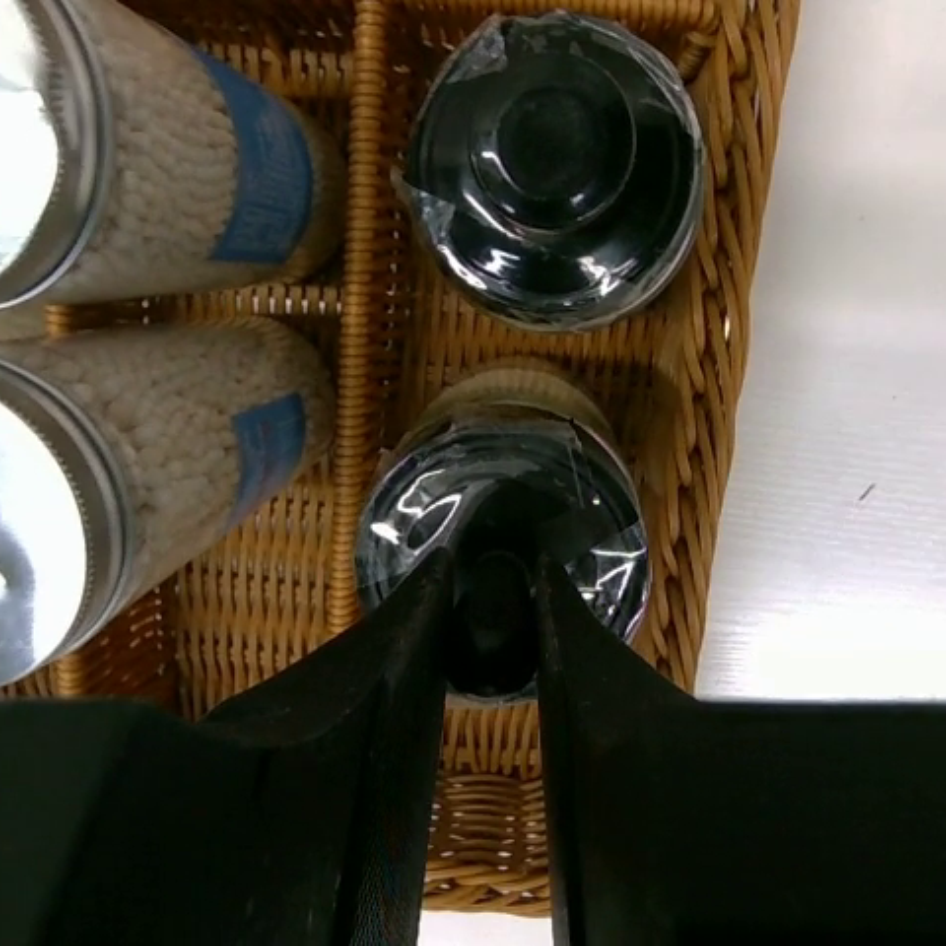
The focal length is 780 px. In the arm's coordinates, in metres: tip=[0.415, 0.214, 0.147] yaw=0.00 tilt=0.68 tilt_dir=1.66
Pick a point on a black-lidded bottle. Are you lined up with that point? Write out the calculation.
Black-lidded bottle: pixel (556, 162)
Going straight down, the gripper lands at: (493, 566)
Gap right in the image ≈ 0.012 m
Gap up in the image ≈ 0.072 m
Image right, in the arm's axes = (cos(yaw), sin(yaw)) = (cos(0.00), sin(0.00)) = (1.000, 0.000)
Image up, in the arm's axes = (-sin(yaw), cos(yaw)) = (0.000, 1.000)
Move = gap right · image right + gap up · image up = 0.012 · (1.000, 0.000) + 0.072 · (0.000, 1.000) = (0.012, 0.072) m
Target = tip + move = (0.415, 0.214) + (0.012, 0.072) = (0.427, 0.286) m
Distance to move = √(0.012² + 0.072²) = 0.073 m
Lined up (within 0.02 m)? 0.073 ≥ 0.02, so no
